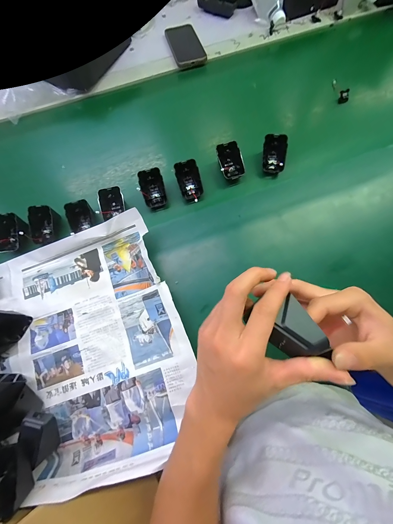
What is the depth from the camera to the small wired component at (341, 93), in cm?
49.2
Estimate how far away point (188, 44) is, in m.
0.56
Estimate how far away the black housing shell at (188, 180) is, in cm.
42.5
